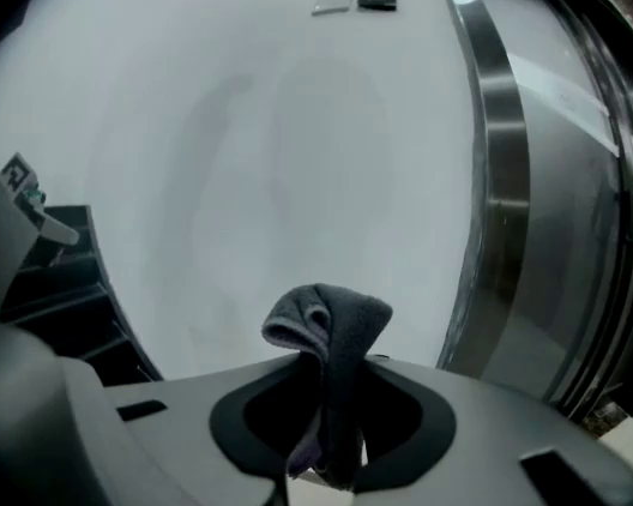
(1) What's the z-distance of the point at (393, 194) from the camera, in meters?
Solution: Somewhere near 0.233 m.
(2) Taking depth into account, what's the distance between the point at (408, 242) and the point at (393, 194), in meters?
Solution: Best guess: 0.072 m.
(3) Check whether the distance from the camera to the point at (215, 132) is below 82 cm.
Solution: Yes
